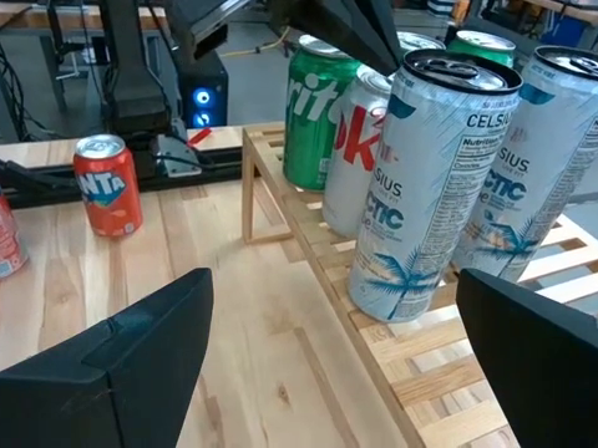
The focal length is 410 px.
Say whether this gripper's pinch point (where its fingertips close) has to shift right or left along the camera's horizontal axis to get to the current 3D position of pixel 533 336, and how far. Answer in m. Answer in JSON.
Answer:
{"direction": "right", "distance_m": 0.032}

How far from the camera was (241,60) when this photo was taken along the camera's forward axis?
138.68 inches

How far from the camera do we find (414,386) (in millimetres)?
229

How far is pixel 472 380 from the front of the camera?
0.235 meters

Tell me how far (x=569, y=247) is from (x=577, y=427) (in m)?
0.342

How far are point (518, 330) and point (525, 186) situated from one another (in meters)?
0.188

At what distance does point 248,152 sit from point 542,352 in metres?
0.414

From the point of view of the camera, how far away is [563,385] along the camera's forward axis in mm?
69

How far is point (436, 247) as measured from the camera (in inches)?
8.48

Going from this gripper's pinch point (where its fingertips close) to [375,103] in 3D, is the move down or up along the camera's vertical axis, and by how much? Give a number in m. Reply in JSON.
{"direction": "up", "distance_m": 0.090}

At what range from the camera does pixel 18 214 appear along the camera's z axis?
0.550m

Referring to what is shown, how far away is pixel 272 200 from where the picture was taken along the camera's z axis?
2.034 ft

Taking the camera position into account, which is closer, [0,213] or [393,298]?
[393,298]

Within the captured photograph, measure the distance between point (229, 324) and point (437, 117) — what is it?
345mm

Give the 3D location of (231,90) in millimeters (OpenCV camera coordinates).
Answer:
(-500, -992, 2997)

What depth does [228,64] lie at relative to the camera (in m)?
3.425

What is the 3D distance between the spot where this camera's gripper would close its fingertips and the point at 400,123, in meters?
0.105

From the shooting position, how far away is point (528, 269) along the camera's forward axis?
0.314 meters

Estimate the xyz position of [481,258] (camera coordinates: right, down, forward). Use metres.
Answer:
(0.127, 0.024, 0.278)

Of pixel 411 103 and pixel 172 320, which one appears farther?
pixel 411 103

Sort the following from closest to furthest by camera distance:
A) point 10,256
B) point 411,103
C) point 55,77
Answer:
point 411,103 < point 10,256 < point 55,77

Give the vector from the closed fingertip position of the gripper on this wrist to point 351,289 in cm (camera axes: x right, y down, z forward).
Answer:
(2.2, 2.6, 15.8)

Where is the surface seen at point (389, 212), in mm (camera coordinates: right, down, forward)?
(47, -6, 211)

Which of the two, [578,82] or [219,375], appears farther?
[219,375]

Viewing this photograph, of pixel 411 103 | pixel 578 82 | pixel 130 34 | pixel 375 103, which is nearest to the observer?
pixel 411 103

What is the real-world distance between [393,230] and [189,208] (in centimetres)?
43.8

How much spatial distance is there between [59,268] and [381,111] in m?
0.432
